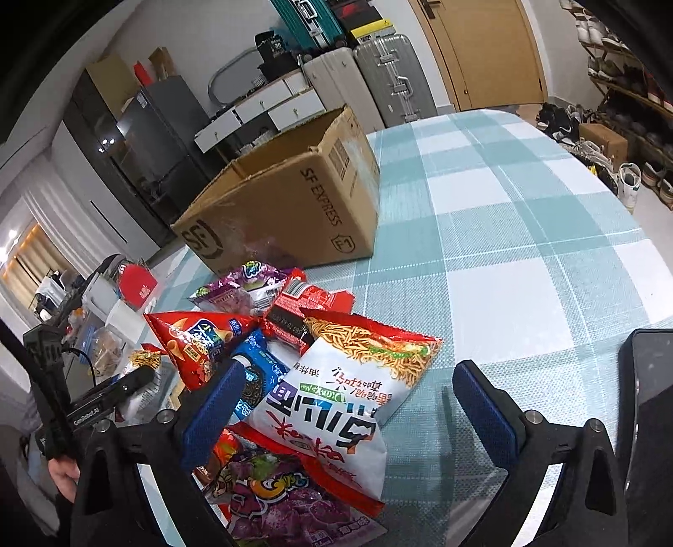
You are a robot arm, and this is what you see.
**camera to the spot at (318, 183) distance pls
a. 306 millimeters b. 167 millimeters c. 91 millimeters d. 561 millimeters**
b. 167 millimeters

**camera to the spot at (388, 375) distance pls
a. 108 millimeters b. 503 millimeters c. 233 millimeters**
a. 108 millimeters

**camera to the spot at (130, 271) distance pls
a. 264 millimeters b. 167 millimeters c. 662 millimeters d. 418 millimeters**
c. 662 millimeters

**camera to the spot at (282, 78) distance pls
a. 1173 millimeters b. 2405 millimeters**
a. 1173 millimeters

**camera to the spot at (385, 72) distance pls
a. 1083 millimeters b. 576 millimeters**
a. 1083 millimeters

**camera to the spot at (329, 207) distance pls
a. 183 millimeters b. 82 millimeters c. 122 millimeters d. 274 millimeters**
a. 183 millimeters

